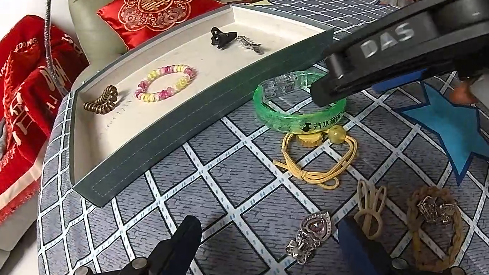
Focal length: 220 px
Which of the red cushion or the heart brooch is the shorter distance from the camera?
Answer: the heart brooch
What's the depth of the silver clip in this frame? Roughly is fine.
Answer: 25 cm
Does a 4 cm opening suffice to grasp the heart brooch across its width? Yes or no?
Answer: yes
